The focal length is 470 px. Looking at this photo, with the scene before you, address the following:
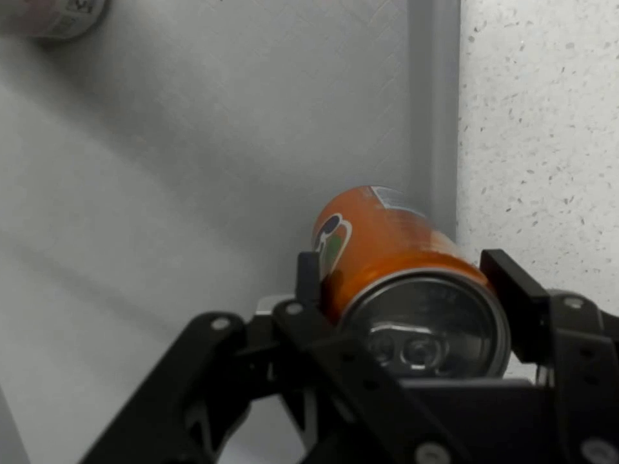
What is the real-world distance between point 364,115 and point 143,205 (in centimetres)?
12.9

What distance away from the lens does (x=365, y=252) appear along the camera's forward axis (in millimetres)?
148

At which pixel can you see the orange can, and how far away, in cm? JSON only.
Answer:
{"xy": [380, 235], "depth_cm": 15.5}

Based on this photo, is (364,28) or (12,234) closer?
(364,28)

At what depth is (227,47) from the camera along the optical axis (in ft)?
0.743

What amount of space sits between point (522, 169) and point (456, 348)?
0.448 ft

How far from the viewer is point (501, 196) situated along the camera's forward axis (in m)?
0.249

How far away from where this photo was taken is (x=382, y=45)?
0.730 ft

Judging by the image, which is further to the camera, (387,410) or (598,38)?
(598,38)

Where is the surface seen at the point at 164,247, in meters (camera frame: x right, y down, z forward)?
(-0.082, 0.008, 0.267)

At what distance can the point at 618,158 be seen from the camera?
23.8 cm

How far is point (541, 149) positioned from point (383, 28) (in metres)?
0.101

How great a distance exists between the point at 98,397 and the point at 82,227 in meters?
0.119

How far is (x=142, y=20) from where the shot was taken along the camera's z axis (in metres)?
0.224

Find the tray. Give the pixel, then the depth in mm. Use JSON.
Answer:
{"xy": [157, 193], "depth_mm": 255}

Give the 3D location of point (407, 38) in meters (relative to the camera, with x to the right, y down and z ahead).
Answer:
(0.047, -0.091, 0.221)

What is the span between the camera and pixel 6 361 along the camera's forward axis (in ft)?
0.991

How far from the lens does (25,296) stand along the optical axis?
28.4 centimetres

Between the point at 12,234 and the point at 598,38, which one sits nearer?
the point at 598,38
